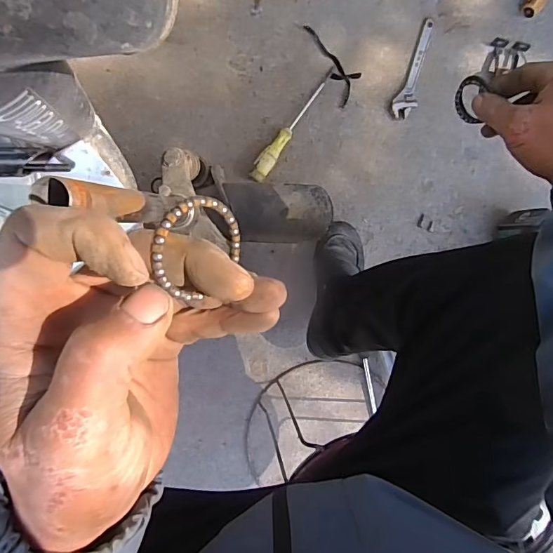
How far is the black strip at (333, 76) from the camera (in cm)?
81.6
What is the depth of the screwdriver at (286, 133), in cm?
79.7
